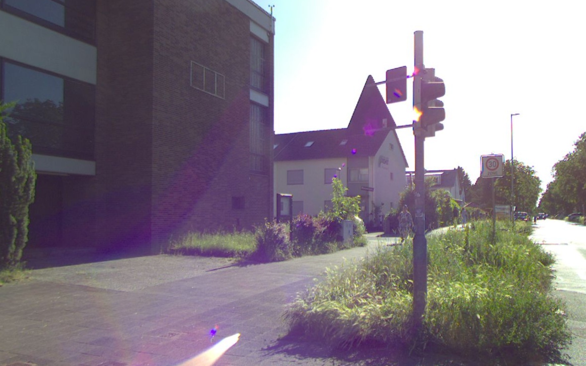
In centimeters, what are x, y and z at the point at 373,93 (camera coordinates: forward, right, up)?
(641, 103, 112)

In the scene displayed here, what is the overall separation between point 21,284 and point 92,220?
261 inches

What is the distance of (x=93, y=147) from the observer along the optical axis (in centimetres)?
1646

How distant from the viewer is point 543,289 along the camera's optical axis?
881cm

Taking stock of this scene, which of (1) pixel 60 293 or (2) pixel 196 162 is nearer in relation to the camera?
(1) pixel 60 293

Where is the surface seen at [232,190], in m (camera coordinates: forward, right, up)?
(19.95, -2.42, -0.31)

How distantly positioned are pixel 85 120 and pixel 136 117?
1.64 m

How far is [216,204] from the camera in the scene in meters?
19.0

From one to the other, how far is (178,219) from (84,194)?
3062mm

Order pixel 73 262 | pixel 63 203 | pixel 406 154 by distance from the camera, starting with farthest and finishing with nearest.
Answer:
1. pixel 406 154
2. pixel 63 203
3. pixel 73 262

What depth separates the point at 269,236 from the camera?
15089 millimetres

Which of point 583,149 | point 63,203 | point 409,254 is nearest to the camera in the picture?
point 409,254

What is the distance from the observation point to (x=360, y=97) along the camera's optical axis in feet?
21.4

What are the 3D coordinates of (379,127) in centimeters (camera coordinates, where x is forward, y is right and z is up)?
(629, 110, 68)

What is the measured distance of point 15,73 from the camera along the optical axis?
14065 millimetres

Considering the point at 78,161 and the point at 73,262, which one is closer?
the point at 73,262

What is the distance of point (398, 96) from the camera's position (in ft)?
20.0

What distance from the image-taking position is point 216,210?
19.0 metres

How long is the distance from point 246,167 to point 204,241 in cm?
514

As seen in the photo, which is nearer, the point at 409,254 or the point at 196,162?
the point at 409,254

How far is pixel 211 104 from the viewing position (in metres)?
18.9

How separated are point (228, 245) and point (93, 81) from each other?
674 cm

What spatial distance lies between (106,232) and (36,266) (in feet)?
15.2
